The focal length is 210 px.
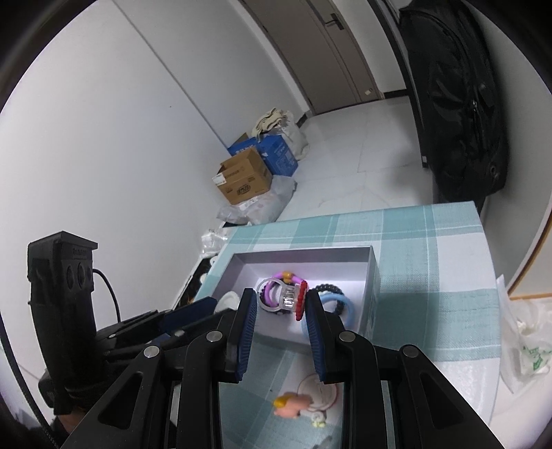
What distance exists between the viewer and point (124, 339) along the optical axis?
0.415 feet

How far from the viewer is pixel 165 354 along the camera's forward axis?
0.067 meters

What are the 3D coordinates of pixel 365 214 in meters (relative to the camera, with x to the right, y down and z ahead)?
(0.123, -0.037, 0.294)

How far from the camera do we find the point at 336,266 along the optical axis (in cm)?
22.3

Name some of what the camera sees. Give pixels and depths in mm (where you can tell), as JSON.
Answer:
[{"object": "blue ring", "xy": [350, 311]}, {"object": "grey box", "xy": [304, 254], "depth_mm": 228}, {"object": "black coil tie", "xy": [328, 288]}, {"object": "pink charm", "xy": [293, 404], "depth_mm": 151}]

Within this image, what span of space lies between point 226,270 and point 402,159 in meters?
1.126

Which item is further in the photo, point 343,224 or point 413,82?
point 413,82

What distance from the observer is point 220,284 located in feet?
0.846

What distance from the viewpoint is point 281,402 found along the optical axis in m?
0.154

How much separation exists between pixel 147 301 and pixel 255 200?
77.8cm

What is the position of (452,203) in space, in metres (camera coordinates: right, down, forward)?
(0.232, -0.049, 0.217)

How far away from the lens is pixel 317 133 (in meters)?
1.742

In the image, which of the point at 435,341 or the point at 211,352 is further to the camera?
the point at 435,341

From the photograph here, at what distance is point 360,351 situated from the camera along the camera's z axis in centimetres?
6.6

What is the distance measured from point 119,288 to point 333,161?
141.0 cm

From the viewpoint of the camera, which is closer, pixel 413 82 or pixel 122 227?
pixel 413 82

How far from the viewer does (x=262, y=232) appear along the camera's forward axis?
38.9 cm

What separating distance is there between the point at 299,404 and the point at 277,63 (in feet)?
8.571
